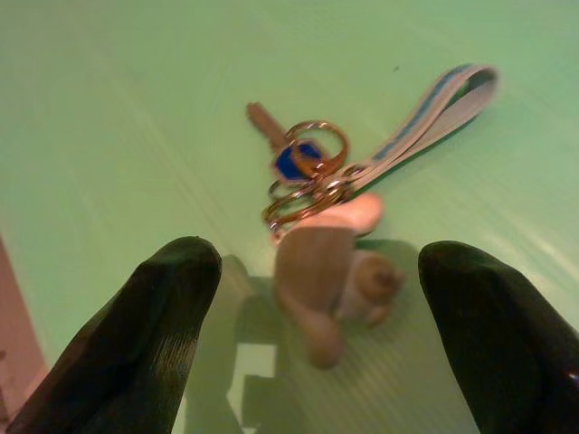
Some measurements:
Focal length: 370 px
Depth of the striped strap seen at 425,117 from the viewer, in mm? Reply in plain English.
Relative to the camera, the striped strap seen at 425,117 sits at a depth of 136 mm.
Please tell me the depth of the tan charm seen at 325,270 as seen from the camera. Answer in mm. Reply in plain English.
From the lens, the tan charm seen at 325,270 is about 112 mm away.
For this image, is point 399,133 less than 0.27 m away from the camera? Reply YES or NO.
YES
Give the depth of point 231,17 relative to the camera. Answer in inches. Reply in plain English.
Seen from the camera, point 231,17 lies at a depth of 8.1 in.
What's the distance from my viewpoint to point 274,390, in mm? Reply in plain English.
The distance between the lens and point 274,390 is 119 mm.
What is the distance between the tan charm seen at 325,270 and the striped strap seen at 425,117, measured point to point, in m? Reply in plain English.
Straight-line distance, the tan charm seen at 325,270 to the striped strap seen at 425,117: 0.070 m.
